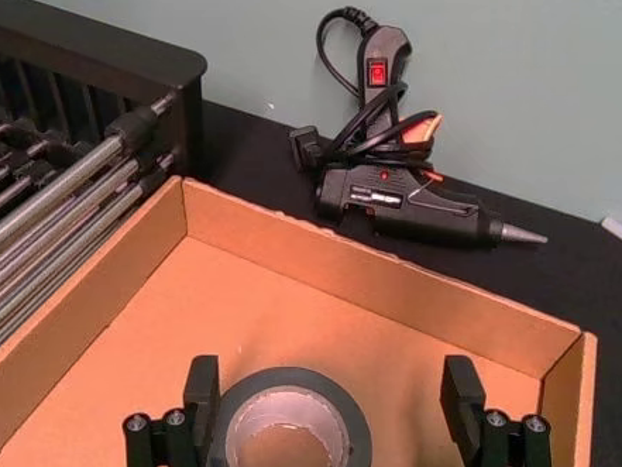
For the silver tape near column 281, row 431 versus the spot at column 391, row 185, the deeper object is the spot at column 391, row 185.
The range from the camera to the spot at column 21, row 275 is twenty-one centimetres.
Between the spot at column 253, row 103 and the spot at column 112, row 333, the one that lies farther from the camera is the spot at column 253, row 103.
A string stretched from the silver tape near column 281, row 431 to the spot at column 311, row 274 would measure eight centimetres.
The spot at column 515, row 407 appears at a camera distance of twenty-four centimetres.
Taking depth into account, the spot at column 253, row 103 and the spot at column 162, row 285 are sixteen centimetres apart.
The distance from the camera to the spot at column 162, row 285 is twenty-eight centimetres.
